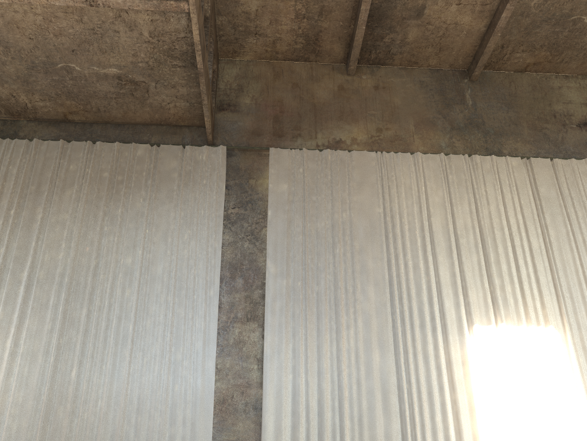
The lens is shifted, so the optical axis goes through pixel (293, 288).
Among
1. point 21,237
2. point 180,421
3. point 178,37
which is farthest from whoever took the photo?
point 21,237

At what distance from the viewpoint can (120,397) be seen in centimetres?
913

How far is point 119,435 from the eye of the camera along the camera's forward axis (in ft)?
28.8

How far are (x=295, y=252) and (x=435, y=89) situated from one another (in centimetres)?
605

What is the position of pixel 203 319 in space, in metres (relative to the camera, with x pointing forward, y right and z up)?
(9.80, -1.75, -0.60)

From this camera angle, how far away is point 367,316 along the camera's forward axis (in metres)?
10.0

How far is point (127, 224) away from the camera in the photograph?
34.4 feet

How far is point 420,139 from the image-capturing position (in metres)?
12.1

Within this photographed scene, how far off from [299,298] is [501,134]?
6.79m

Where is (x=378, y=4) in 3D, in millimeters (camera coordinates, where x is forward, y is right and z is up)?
(11447, 1921, 6439)

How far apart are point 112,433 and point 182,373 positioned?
5.15ft

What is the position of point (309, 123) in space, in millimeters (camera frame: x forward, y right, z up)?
(12121, 379, 3963)

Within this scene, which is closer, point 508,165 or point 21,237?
point 21,237

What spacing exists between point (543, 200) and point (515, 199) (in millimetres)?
644

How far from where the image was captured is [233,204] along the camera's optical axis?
11.1 m

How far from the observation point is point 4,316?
9554 millimetres

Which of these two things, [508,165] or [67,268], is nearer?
[67,268]

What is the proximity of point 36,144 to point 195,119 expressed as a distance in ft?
11.6

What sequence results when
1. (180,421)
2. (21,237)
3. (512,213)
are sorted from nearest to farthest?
(180,421) < (21,237) < (512,213)

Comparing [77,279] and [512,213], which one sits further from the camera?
[512,213]

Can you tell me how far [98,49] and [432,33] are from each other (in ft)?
25.2

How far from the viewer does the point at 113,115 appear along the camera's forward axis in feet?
37.8

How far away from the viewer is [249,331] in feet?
32.6
